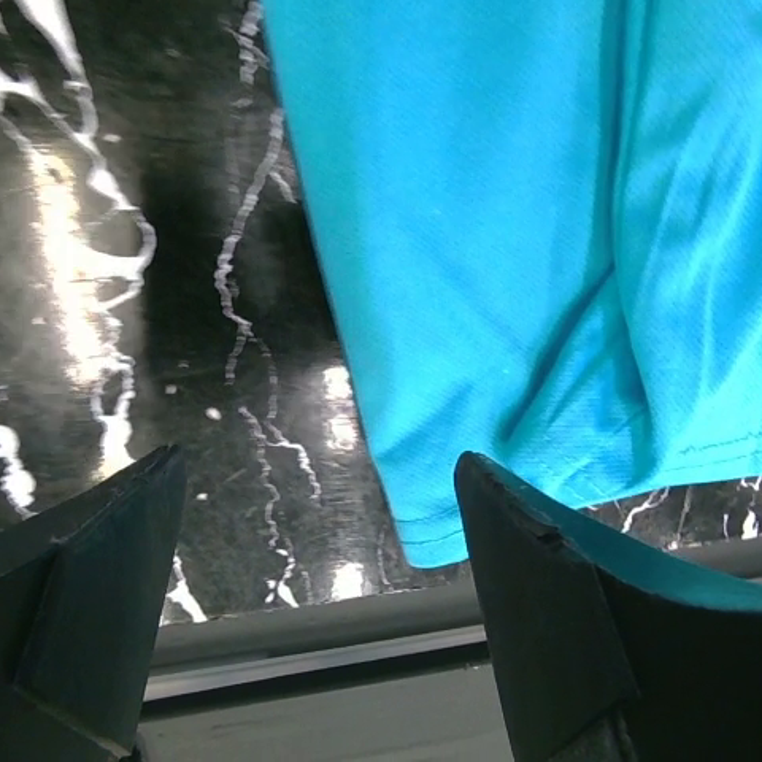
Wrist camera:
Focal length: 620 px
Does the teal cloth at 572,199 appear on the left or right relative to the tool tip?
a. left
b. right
b
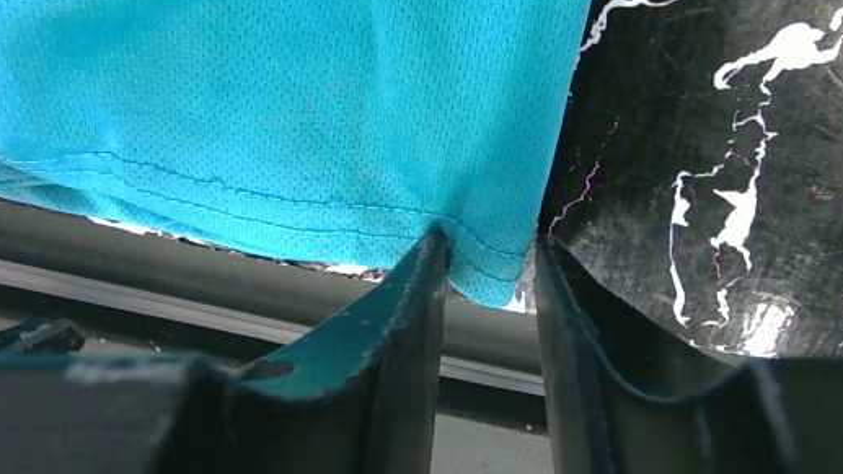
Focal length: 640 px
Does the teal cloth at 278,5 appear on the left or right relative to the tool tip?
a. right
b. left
b
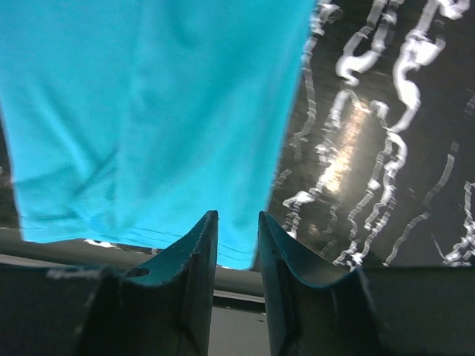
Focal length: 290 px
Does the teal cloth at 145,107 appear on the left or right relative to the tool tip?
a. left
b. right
a
